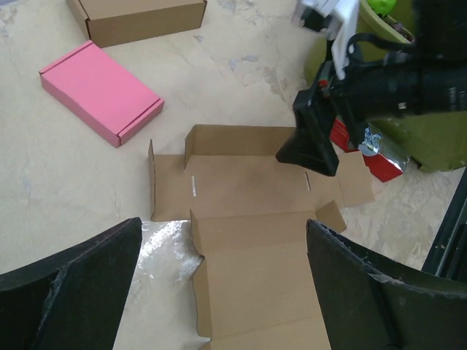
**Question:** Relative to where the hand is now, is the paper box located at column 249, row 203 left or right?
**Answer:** Looks like right.

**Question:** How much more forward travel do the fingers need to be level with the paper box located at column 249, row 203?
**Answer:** I'd say 0.154 m.

